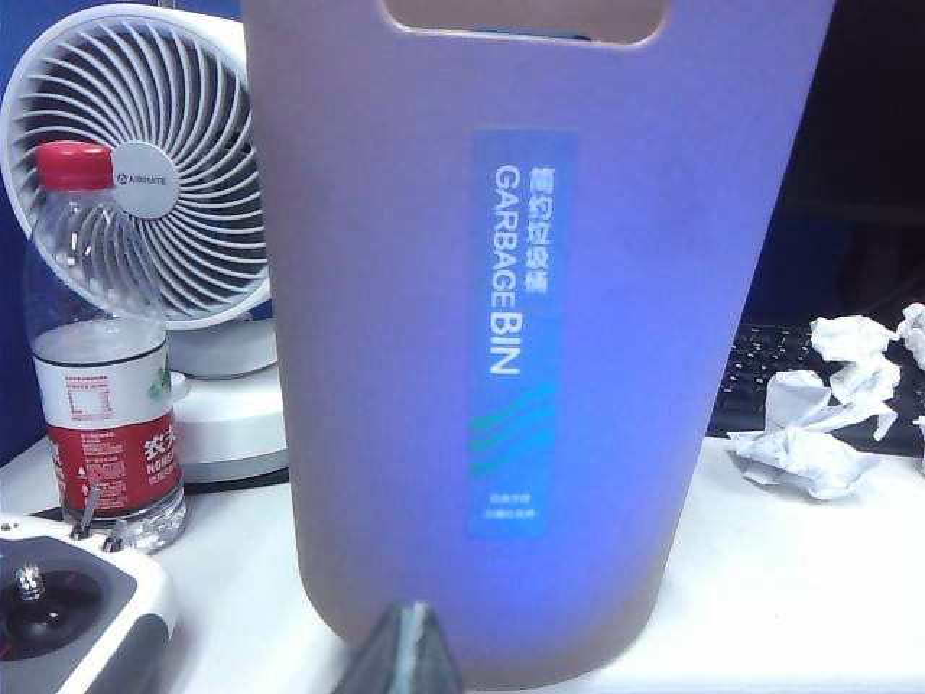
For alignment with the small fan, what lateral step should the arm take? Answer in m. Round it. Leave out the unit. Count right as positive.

-0.18

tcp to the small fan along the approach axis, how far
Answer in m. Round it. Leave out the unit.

0.33

